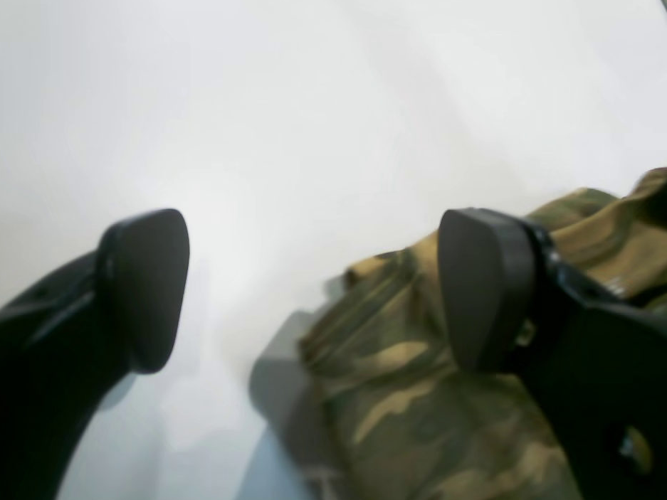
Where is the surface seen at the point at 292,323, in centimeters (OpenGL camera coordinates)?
(-1.8, -3.2, -16.5)

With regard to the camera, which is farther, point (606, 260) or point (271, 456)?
point (606, 260)

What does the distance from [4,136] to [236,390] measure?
0.13 m

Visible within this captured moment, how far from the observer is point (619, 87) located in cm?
37.0

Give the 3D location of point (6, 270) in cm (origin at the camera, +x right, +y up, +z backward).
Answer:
(-10.9, -0.7, -12.4)

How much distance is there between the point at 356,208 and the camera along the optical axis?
198mm

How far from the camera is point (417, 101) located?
0.24 meters

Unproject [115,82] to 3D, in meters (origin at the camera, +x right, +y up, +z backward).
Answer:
(-0.092, 0.070, -0.160)

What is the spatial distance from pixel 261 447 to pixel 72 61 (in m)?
0.17

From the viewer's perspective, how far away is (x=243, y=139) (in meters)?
0.18

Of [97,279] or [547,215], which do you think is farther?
[547,215]

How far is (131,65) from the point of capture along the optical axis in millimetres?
165

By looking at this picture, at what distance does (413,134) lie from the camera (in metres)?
0.23

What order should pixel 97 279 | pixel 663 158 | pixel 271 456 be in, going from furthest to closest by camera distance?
pixel 663 158, pixel 271 456, pixel 97 279

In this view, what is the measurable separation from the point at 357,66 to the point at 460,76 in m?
0.08

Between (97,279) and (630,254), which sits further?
(630,254)

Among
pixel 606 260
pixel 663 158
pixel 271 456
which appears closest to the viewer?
pixel 271 456

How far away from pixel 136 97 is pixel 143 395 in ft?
0.40

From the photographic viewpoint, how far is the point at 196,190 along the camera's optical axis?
16.2 centimetres

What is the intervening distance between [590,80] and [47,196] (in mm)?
413

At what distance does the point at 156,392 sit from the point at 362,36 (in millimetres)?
220

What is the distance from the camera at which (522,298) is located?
7.5 cm

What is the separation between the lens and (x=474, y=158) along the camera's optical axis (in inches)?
9.79
